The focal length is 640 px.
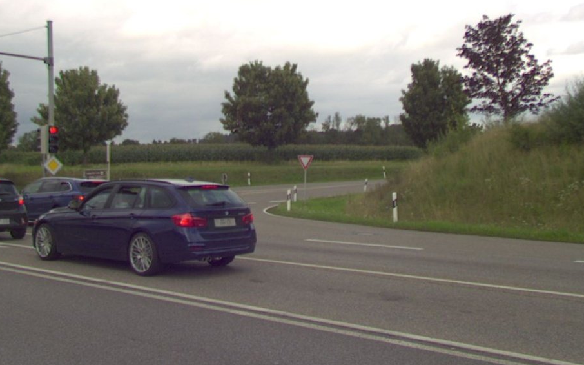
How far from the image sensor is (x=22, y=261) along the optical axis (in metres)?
11.3

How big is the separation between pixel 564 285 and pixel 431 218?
1483 cm

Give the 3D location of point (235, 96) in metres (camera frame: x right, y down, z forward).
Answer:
(-5.91, -8.62, 65.98)

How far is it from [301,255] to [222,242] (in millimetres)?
3297

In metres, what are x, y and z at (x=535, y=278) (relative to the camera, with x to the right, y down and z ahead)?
(3.53, 1.36, 9.64)

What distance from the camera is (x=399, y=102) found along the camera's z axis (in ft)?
228

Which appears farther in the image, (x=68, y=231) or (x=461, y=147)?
(x=461, y=147)

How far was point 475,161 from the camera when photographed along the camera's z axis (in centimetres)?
2700

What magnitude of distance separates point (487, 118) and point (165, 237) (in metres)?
33.1

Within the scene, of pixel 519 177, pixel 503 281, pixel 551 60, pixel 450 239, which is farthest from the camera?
pixel 551 60

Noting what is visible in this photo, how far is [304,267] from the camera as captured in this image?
10615mm

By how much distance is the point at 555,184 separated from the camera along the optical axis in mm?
21598

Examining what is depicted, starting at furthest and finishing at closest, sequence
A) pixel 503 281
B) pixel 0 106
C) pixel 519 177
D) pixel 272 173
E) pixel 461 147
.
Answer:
pixel 0 106 → pixel 272 173 → pixel 461 147 → pixel 519 177 → pixel 503 281

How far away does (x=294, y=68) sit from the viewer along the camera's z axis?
66199mm

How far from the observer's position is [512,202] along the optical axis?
22.2 m

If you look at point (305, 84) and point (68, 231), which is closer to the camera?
point (68, 231)

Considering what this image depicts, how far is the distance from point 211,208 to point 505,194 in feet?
52.6

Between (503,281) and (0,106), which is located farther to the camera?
(0,106)

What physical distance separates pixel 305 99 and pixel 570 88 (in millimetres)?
41451

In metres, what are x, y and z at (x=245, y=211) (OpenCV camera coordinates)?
(-0.73, 0.44, 9.86)

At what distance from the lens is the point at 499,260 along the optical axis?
11.8m

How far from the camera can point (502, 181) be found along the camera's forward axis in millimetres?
23752

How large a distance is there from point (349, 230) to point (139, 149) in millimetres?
59000
